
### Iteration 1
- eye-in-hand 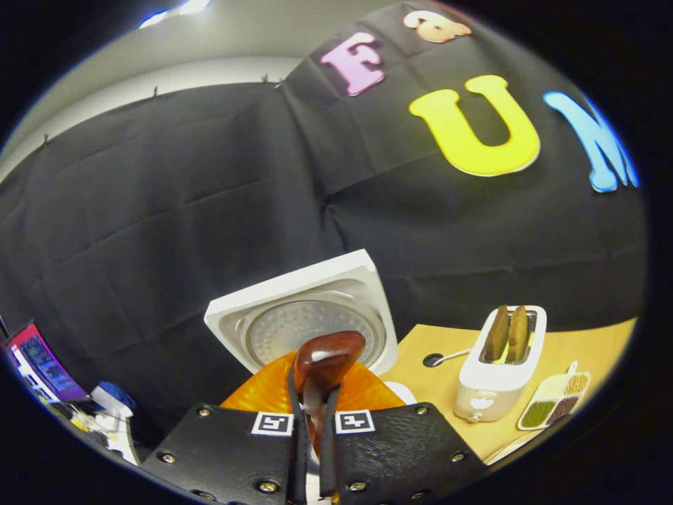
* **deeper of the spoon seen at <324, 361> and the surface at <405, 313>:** The surface at <405, 313>

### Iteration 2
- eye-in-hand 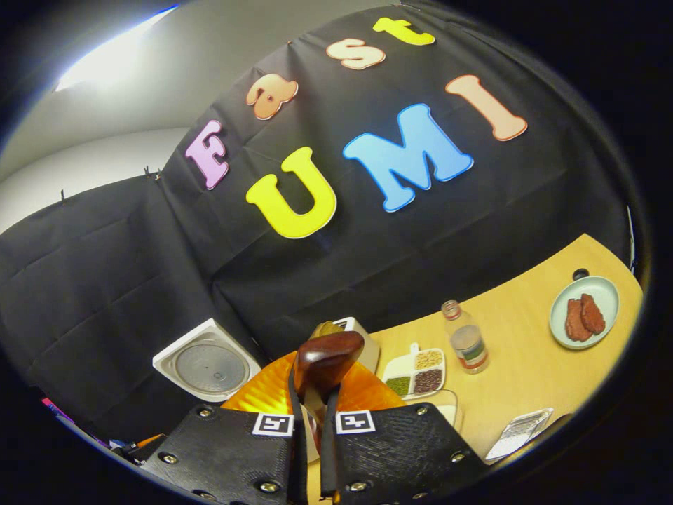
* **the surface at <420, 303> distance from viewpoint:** 29.1 inches
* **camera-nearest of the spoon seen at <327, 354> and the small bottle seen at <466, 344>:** The spoon

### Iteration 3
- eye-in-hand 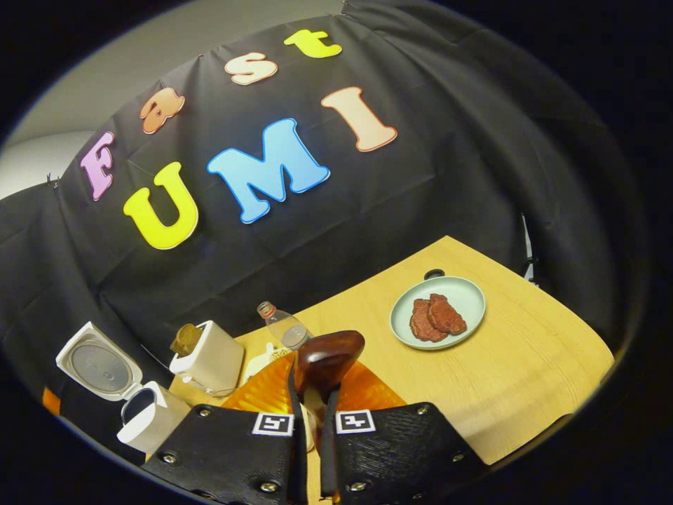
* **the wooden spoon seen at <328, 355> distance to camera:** 3.2 inches
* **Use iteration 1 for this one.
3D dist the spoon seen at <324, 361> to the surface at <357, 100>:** 31.6 inches
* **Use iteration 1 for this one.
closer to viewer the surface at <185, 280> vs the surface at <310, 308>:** The surface at <310, 308>
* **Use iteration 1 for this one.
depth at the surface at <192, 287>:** 25.2 inches
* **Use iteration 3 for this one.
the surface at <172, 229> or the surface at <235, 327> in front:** The surface at <172, 229>
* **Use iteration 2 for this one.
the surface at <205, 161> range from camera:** 31.0 inches
